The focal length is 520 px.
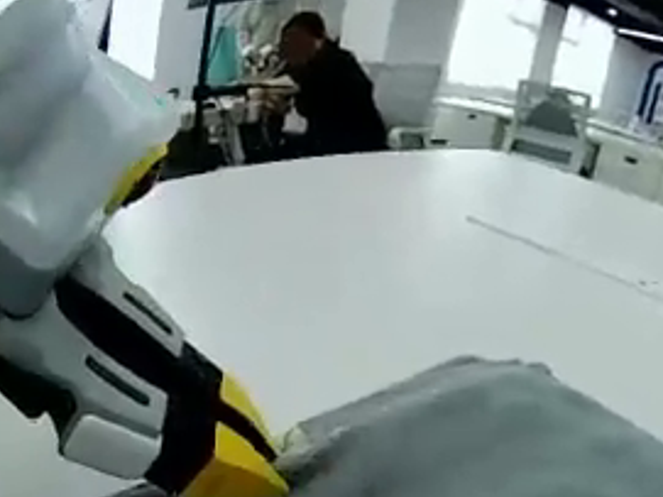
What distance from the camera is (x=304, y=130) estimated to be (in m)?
2.135

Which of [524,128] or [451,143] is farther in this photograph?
[451,143]

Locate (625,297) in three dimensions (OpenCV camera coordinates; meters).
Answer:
(0.284, 0.038, 0.446)

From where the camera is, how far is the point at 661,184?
2.251m

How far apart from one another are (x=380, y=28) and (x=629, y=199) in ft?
10.626

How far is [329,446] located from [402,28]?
4024 mm

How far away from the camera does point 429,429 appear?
223 mm

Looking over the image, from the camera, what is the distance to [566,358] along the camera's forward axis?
0.329 m

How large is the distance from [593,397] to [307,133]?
6.385 ft

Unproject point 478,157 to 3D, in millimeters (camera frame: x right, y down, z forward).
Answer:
(329, -223, 1185)

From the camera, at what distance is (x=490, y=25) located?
198.53 inches

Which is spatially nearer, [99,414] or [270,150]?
[99,414]

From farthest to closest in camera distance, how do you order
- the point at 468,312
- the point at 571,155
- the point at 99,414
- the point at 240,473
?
1. the point at 571,155
2. the point at 468,312
3. the point at 240,473
4. the point at 99,414

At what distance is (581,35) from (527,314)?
6.495 m

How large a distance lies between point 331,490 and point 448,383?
0.099 m

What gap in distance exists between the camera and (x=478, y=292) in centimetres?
43.0

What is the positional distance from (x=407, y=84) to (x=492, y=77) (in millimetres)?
3310

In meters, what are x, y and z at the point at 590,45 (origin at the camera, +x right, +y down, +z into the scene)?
(2.930, -2.822, 5.707)

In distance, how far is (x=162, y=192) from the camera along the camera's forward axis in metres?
0.768

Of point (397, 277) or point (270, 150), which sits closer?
point (397, 277)

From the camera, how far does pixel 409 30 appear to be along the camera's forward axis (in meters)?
3.833

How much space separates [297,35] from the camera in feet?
6.594

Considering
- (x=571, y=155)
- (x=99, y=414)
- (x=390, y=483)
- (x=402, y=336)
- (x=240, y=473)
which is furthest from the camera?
(x=571, y=155)
